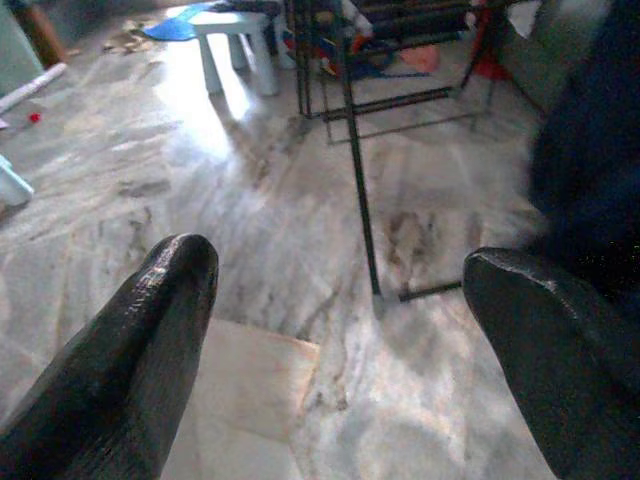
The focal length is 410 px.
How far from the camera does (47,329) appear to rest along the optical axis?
936 millimetres

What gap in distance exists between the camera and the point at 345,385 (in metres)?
0.79

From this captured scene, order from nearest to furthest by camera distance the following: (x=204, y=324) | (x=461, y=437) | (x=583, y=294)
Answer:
(x=583, y=294), (x=204, y=324), (x=461, y=437)

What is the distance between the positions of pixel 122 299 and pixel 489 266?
7.5 centimetres

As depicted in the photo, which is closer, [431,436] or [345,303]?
[431,436]

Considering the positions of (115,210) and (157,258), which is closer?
(157,258)

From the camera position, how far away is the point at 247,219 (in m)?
1.11

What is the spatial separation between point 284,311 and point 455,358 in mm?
370

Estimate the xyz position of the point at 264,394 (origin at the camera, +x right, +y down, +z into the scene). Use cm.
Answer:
(-11.6, 29.9, 79.2)

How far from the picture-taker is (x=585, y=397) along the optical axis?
63 mm

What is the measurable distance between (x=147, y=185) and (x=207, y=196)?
0.712 feet

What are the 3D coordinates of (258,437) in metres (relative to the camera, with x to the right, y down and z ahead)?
(-0.120, 0.359, 0.740)

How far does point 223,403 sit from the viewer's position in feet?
2.59

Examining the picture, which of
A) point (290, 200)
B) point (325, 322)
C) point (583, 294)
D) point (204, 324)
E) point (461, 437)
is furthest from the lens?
point (290, 200)

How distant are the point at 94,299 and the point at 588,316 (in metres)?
1.10

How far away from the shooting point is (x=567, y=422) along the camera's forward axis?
0.07m

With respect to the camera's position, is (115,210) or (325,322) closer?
(325,322)

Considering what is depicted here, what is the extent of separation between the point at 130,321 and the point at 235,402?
79.7 centimetres

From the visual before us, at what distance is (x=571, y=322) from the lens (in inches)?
2.57

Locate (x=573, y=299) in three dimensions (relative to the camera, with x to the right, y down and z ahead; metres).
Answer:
(0.042, 0.010, 0.068)

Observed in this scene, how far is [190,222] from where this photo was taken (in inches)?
44.38

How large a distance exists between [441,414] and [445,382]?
2.41 inches

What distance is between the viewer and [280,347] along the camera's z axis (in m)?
0.85
